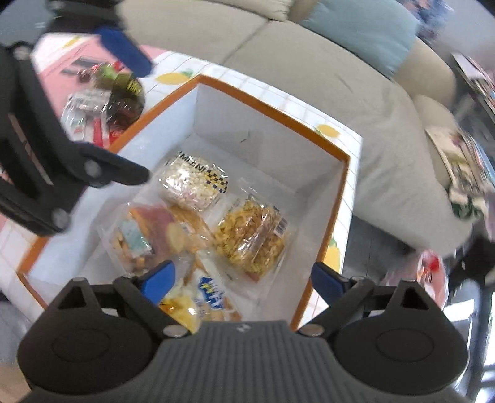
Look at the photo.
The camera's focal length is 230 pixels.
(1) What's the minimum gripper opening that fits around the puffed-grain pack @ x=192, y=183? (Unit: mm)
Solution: 83 millimeters
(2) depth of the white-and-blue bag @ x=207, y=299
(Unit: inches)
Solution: 8.0 inches
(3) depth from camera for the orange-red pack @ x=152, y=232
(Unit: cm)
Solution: 21.7 centimeters
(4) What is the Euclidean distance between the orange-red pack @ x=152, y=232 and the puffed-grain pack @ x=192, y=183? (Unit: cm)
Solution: 9.3 centimeters
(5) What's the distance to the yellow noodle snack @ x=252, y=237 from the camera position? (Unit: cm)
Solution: 26.7 centimeters
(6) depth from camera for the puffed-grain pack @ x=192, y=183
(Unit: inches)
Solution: 11.3 inches
